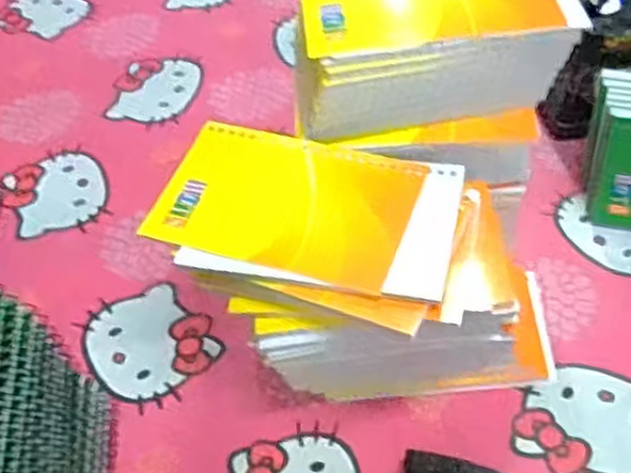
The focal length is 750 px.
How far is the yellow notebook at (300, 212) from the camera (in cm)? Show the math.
Edge pixels: (166, 185), (454, 239)
True size ~ 14.9 cm
Apparent size = sqrt((454 - 166)**2 + (239 - 185)**2) = 293 px
Distance from the camera = focal length * true size / apparent size = 750 * 14.9 / 293 = 38.1 cm
